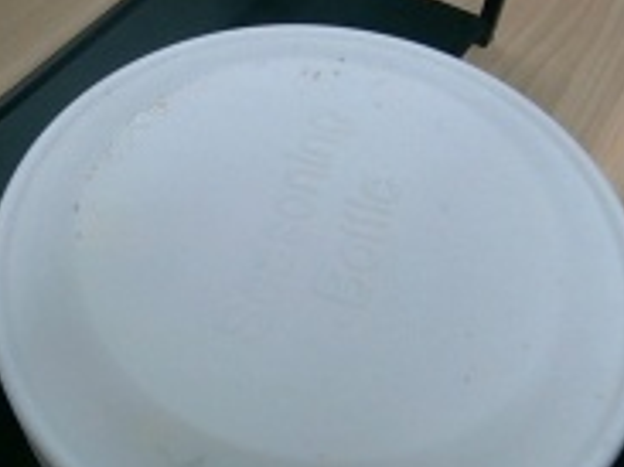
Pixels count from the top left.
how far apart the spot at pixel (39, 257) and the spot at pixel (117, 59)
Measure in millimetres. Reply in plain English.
Somewhere around 413 millimetres.

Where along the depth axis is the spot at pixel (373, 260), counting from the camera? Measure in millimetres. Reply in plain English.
I'd estimate 80 millimetres.

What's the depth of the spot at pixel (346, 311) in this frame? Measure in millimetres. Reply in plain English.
76 millimetres or so.

